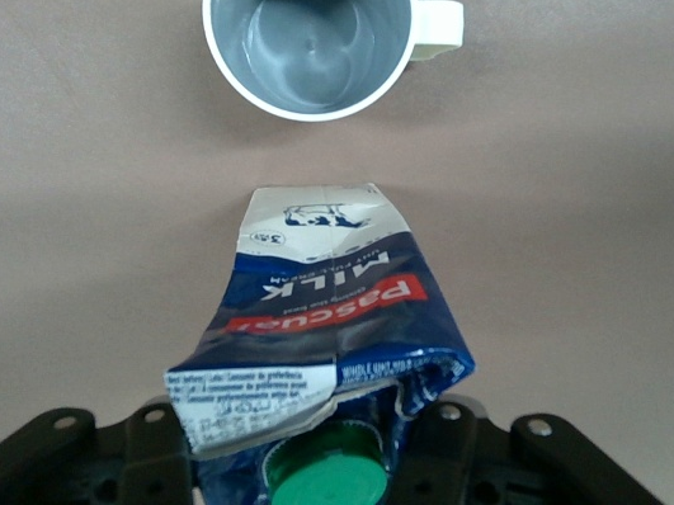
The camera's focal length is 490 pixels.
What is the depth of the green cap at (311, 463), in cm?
11.4
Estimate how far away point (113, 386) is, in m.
0.306
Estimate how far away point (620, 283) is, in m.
0.320
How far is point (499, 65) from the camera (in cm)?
28.5
